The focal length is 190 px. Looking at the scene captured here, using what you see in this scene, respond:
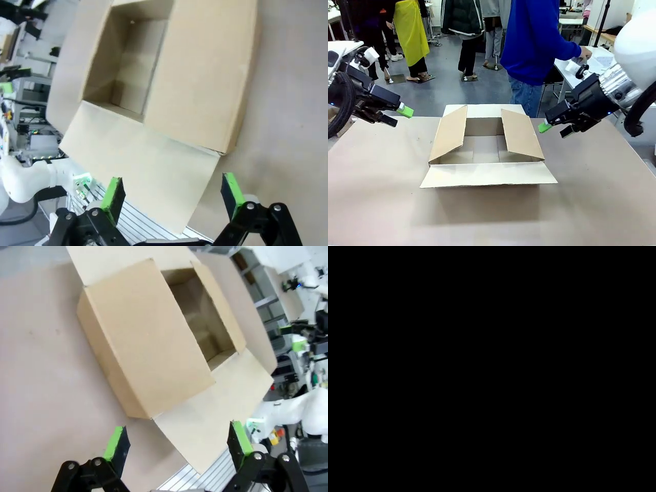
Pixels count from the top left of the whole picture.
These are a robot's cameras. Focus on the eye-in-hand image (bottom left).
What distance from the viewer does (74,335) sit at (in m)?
0.35

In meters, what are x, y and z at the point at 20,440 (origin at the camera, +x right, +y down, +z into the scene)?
(-0.267, 0.128, 0.255)

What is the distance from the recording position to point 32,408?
0.922ft

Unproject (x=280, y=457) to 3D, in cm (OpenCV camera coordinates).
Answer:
(6.6, 4.8, 8.3)

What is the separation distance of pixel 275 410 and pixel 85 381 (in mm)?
729

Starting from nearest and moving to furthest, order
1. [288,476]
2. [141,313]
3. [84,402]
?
[288,476], [141,313], [84,402]

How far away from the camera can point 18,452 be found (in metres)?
0.25

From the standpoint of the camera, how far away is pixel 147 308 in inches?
10.93

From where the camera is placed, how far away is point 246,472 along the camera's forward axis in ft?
0.26

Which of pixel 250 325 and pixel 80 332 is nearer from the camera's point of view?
pixel 80 332

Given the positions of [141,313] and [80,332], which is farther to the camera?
[80,332]

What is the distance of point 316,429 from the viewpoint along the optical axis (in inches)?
19.75

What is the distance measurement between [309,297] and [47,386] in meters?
2.84

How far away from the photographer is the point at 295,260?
1380 mm

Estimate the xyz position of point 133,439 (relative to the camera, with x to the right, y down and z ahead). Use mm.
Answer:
(-65, 145, 376)

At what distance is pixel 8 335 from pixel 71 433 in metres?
0.23

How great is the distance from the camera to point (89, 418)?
1.104 feet

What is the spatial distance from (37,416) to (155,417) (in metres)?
0.22

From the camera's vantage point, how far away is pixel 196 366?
289 millimetres

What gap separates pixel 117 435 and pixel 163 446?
1.028 ft

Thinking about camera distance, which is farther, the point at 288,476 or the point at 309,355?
the point at 309,355

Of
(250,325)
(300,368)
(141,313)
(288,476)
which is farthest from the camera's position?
(300,368)

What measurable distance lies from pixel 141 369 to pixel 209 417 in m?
0.16
